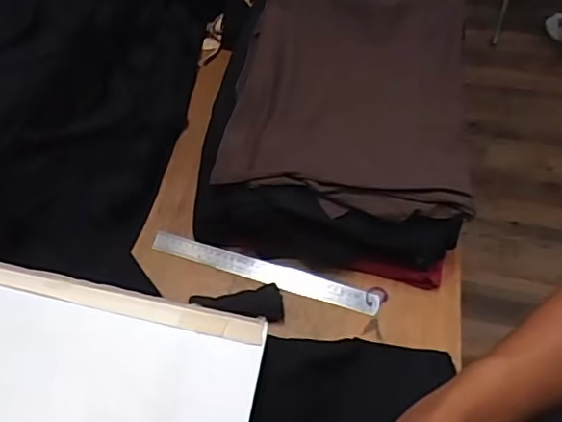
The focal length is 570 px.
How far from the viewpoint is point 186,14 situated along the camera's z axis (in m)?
0.996

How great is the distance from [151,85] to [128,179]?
15.7cm

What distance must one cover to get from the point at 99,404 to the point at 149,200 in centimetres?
35.8

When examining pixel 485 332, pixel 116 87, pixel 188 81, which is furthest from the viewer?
pixel 485 332

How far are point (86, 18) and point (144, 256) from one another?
1.121 feet

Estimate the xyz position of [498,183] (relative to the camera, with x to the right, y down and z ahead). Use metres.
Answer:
(0.659, -0.091, 1.834)

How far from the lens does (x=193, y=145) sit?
899 millimetres

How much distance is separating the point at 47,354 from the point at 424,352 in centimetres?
45.3

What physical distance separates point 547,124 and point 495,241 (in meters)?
0.500

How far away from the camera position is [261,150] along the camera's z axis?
0.823 meters

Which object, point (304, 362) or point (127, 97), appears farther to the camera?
point (127, 97)

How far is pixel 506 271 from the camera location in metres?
1.703

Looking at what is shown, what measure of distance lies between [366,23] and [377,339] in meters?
0.517

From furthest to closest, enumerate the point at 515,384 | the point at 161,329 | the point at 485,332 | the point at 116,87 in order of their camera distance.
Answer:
the point at 485,332
the point at 116,87
the point at 161,329
the point at 515,384

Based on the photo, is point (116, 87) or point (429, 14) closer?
point (116, 87)

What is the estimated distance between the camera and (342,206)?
735mm

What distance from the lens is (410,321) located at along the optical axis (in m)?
0.787

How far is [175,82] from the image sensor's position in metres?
0.922

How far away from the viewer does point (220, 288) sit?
81.5 centimetres

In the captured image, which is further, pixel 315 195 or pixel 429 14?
pixel 429 14

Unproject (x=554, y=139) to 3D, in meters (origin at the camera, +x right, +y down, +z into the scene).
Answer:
(0.873, -0.239, 1.938)

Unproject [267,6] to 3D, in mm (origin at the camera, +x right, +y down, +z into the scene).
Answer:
(-24, -332, 907)

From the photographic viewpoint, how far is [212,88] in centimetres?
98.8
